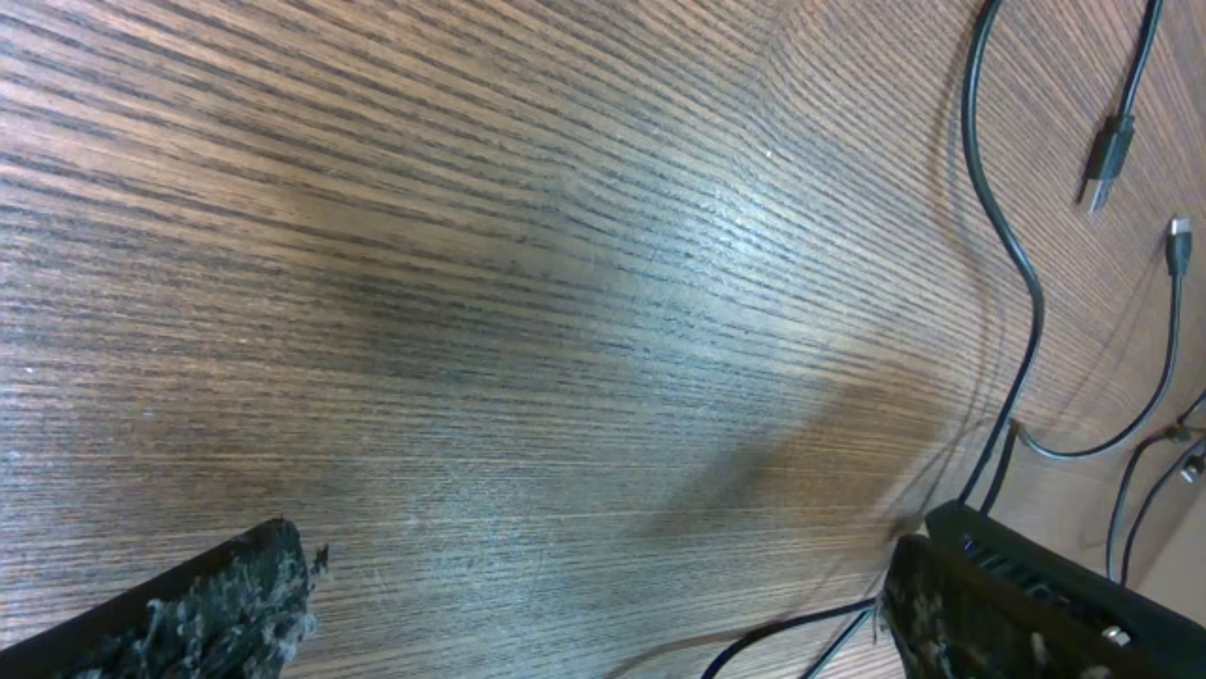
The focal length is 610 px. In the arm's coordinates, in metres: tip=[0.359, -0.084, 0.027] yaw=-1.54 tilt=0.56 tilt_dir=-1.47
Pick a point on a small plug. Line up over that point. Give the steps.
Small plug: at (1112, 144)
Spot straight below the gripper: (494, 434)
Offset right in the image ≈ 0.242 m
Offset up in the image ≈ 0.048 m
Image right, in the arm's axes = (cos(yaw), sin(yaw)) = (cos(-1.54), sin(-1.54)) = (0.031, -1.000)
Image up, in the arm's axes = (-sin(yaw), cos(yaw)) = (1.000, 0.031)
Move = offset right · image right + offset up · image up = 0.242 · (0.031, -1.000) + 0.048 · (1.000, 0.031) = (0.056, -0.241) m
New position = tip + move = (0.359, -0.084) + (0.056, -0.241) = (0.415, -0.325) m
Length of the move = √(0.056² + (-0.241)²) = 0.247 m
Lined up already (within 0.02 m)? 0.247 ≥ 0.02, so no
